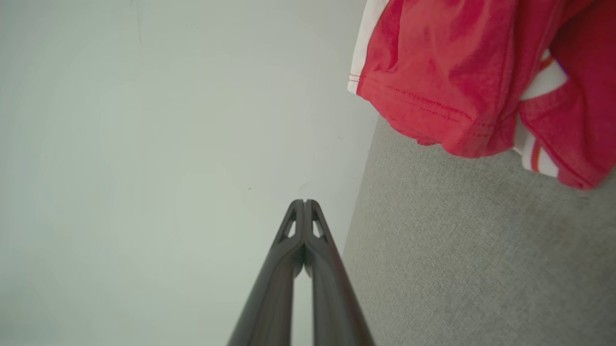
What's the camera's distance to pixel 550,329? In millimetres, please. 120 millimetres
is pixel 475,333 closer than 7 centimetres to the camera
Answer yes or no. no
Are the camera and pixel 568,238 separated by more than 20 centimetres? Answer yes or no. no
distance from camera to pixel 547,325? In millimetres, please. 122 millimetres
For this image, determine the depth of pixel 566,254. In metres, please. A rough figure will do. 0.12 metres
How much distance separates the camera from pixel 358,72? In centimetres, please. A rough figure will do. 18 centimetres
